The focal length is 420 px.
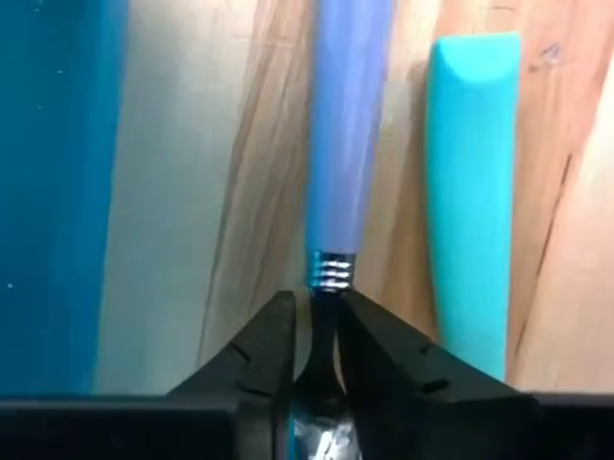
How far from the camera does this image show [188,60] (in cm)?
10.1

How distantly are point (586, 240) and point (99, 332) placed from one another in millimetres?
131

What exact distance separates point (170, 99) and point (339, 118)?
0.141ft

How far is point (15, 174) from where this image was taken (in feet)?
0.336

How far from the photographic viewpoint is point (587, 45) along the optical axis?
0.104 m

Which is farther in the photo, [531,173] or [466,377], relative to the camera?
[531,173]

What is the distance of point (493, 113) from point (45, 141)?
0.354 ft

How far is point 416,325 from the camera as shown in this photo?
11.1cm

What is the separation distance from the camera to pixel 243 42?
10.1cm

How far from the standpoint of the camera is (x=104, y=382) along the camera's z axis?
0.366 ft

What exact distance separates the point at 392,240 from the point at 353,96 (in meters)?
0.038

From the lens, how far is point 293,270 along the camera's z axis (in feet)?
0.356

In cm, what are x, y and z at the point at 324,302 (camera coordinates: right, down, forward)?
(0.4, 1.7, 9.7)

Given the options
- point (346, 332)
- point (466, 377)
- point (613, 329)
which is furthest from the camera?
point (613, 329)

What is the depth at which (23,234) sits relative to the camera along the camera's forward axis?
0.105 meters

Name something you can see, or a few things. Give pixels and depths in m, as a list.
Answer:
- turquoise handle [472,191]: 0.096 m
- lavender-blue handle [344,129]: 0.093 m

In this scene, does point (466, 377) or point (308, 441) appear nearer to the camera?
point (466, 377)

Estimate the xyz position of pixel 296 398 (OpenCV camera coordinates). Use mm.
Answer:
(-3, 39, 95)
